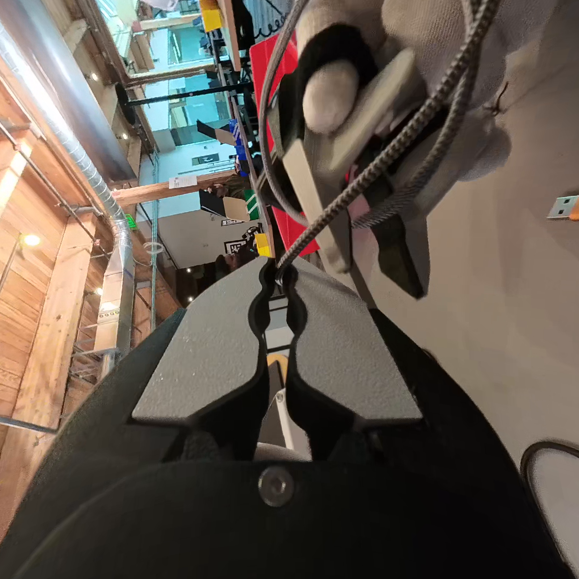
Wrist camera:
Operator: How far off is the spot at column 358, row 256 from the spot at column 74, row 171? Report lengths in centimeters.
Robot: 447.7 cm
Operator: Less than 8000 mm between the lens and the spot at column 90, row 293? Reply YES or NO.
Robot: YES
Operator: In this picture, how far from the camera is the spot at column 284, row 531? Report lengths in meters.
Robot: 0.045 m
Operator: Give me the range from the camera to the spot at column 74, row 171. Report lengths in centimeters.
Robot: 359.7 cm
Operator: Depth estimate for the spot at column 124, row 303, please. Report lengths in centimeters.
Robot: 370.9 cm
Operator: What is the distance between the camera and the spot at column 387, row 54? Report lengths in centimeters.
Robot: 11.5 cm
